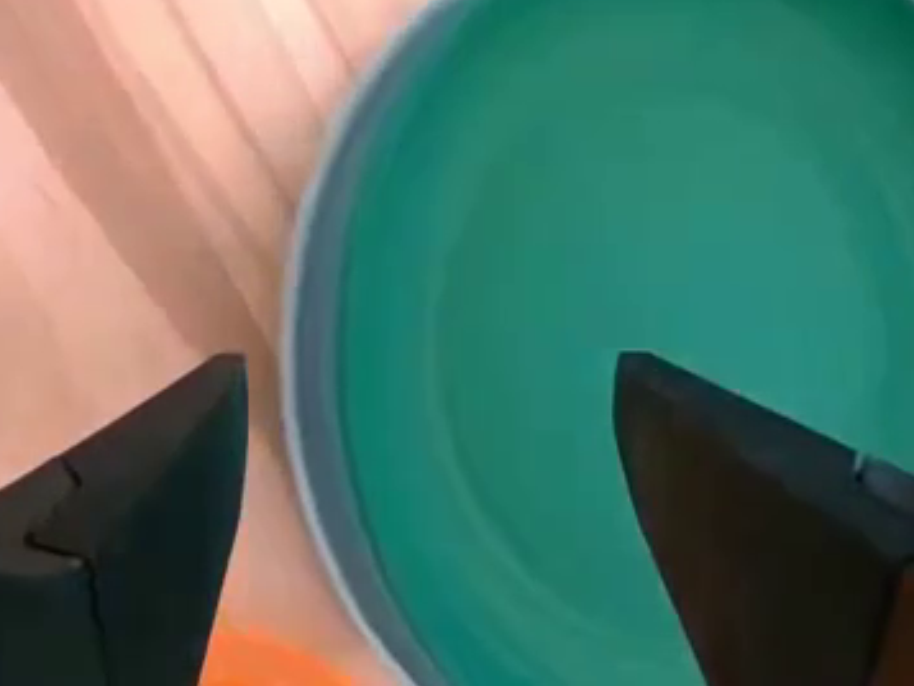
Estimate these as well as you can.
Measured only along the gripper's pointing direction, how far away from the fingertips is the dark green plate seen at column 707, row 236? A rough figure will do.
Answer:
14 cm
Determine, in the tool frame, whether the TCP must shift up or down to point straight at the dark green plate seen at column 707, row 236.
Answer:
Down
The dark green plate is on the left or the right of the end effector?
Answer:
Right
